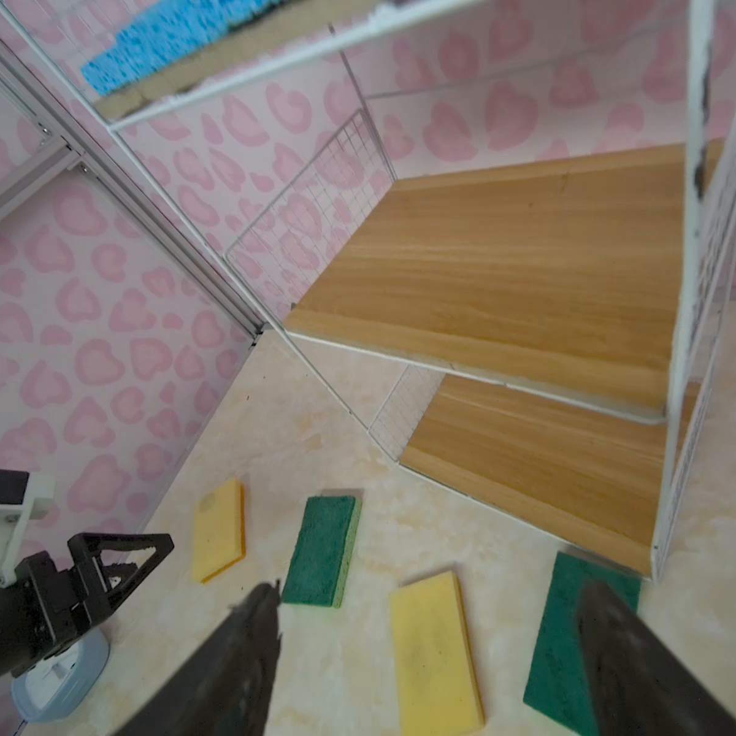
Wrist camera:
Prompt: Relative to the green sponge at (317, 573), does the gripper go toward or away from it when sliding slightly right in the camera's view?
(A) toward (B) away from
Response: B

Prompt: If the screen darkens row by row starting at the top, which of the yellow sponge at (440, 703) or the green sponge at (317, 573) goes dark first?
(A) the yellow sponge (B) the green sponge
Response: B

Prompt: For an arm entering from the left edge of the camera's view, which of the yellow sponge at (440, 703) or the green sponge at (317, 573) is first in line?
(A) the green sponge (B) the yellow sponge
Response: A

